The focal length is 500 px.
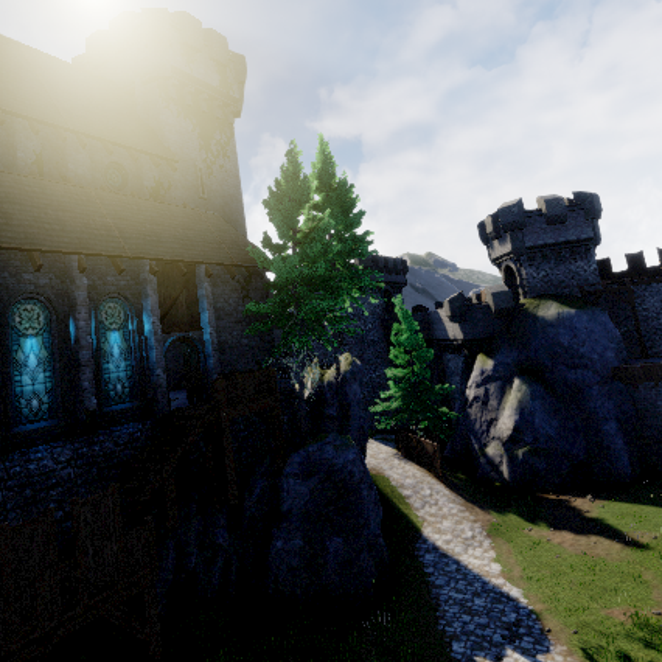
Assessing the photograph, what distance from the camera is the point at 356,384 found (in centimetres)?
2649

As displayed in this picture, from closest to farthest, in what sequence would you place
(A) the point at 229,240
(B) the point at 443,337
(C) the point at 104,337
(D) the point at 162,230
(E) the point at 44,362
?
(E) the point at 44,362 < (C) the point at 104,337 < (D) the point at 162,230 < (A) the point at 229,240 < (B) the point at 443,337

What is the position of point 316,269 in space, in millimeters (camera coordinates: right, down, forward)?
(-676, -2684, 21069)

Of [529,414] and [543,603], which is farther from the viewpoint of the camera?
[529,414]

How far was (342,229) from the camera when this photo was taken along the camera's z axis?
27.1 metres

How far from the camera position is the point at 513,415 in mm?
31976

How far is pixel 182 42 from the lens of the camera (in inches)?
983

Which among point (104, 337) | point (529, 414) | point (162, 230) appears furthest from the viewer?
point (529, 414)

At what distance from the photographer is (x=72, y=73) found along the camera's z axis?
2238 cm

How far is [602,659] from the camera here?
53.3ft

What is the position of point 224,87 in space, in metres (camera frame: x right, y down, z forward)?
(-6.40, -14.64, 27.90)

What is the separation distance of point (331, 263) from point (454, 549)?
48.3ft

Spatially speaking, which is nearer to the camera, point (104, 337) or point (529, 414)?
point (104, 337)

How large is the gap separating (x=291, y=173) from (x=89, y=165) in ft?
29.1

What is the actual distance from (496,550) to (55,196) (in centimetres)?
2301

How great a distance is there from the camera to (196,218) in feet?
75.1

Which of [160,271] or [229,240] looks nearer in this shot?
[160,271]

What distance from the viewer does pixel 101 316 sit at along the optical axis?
16.8 metres

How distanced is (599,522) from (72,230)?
84.2 feet

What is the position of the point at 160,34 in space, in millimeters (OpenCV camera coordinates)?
(-8876, -15449, 23605)

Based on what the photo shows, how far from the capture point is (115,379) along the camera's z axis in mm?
17125

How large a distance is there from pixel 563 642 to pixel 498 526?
844 centimetres

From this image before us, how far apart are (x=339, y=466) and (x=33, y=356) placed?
37.5 feet
